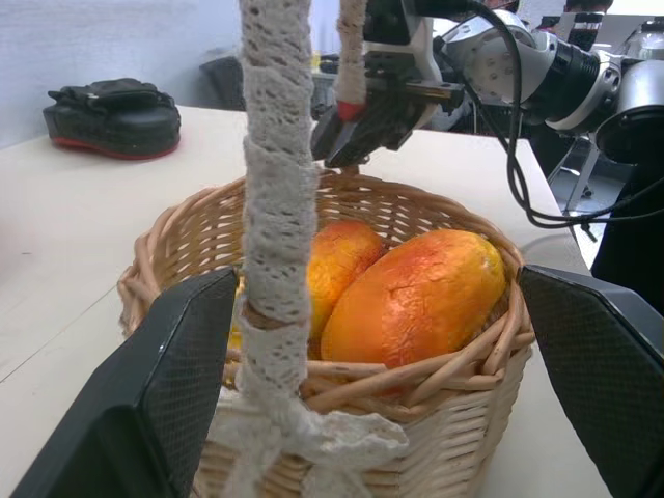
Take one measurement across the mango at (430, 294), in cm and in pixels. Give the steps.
True size ≈ 8.3 cm
Edge pixels: (327, 323), (503, 274)
Size in pixels = √((503 − 327)² + (323 − 274)²) = 183 px
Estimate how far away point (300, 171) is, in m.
0.093
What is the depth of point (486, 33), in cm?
29.6
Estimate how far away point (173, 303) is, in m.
0.074
